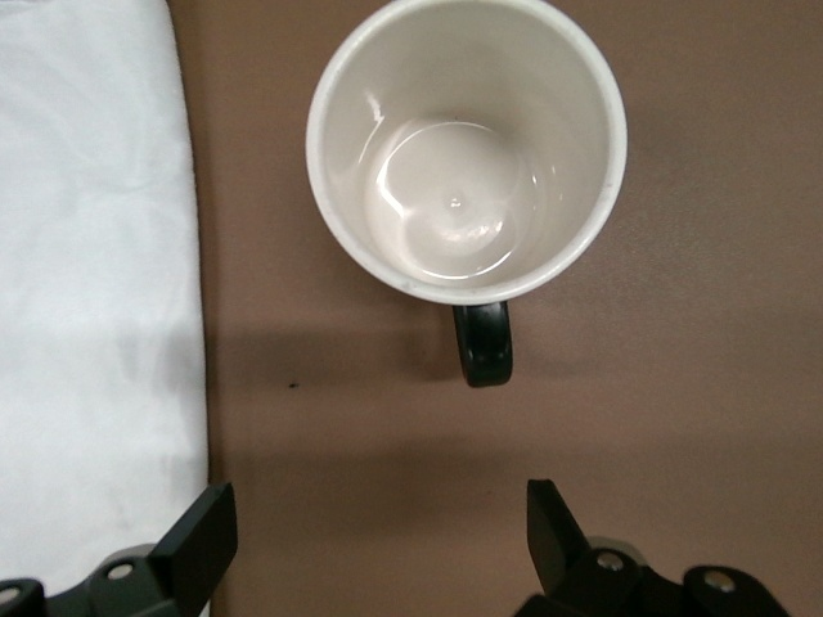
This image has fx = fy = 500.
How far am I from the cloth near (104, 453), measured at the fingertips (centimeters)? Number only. 15.5
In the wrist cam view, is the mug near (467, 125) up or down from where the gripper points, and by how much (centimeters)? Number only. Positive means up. 13.6
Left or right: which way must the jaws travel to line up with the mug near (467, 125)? right
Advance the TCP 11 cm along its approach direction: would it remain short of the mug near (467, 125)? no
